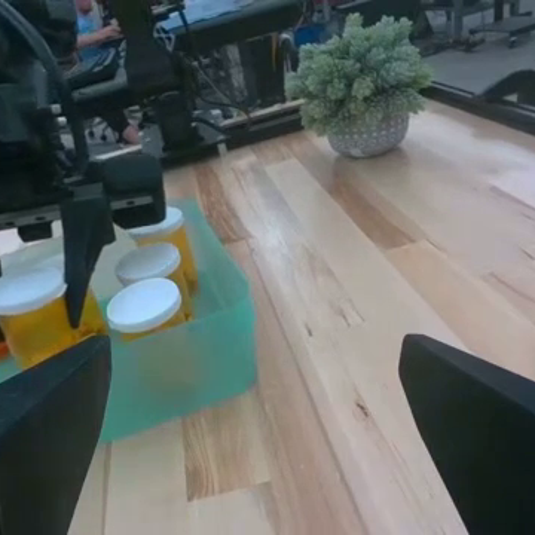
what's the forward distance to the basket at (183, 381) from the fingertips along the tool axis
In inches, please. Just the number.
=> 5.4
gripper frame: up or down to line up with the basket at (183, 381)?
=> down
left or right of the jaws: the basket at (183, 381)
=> left
